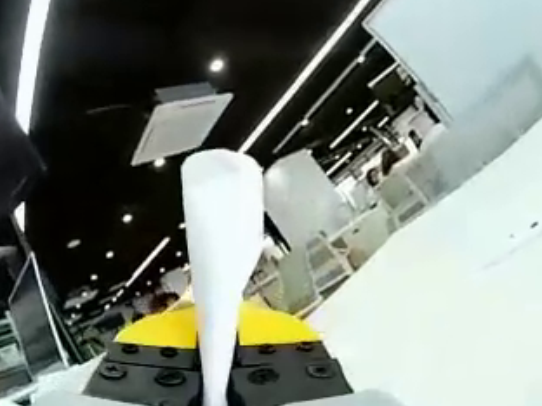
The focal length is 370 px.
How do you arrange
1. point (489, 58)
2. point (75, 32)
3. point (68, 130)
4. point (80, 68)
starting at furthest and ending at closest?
point (68, 130) > point (80, 68) > point (75, 32) > point (489, 58)

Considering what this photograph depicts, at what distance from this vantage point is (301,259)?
239.3 cm

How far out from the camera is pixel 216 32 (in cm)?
310.7

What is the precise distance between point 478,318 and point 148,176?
463.2 centimetres

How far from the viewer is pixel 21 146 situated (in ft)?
1.960

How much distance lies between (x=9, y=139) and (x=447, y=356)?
31.09 inches

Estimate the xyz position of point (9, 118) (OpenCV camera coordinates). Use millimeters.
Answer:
(-526, -155, 589)

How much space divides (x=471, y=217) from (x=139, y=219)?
4.995 meters

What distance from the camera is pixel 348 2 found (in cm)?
382.4

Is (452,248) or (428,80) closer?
(452,248)

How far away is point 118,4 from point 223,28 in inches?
44.88

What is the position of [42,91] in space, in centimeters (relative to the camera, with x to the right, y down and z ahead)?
(-183.5, -86.2, 243.5)

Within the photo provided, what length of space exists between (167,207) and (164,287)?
126.8 centimetres

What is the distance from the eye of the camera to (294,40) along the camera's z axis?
392.0cm

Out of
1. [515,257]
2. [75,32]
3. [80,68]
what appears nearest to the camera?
[515,257]

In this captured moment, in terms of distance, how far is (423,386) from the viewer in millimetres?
226

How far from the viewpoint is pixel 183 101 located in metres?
3.132

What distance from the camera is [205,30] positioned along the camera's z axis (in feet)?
9.886

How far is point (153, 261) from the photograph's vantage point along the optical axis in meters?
5.291

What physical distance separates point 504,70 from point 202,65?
303.0 centimetres

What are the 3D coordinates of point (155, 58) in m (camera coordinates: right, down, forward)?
(-1.015, -1.281, 2.950)

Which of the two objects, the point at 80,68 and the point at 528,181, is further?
the point at 80,68

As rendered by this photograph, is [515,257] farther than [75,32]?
No
